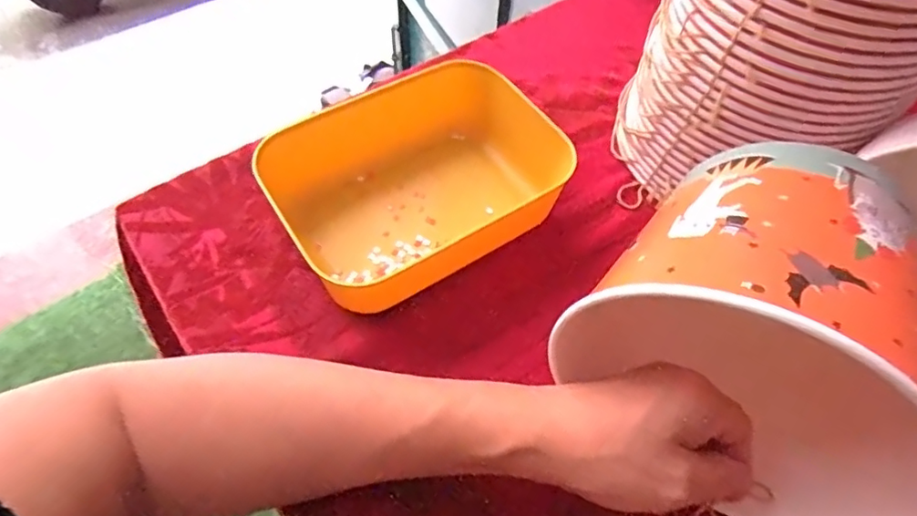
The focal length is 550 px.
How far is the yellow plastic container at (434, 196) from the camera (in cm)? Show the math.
Edge pixels: (300, 254), (548, 116)
Physical size ≈ 20.2 cm
Apparent size = √((548 − 300)² + (254 − 116)²) = 284 px
Distance = focal length × physical size ÷ apparent size = 550 × 20.2 ÷ 284 = 39.1 cm
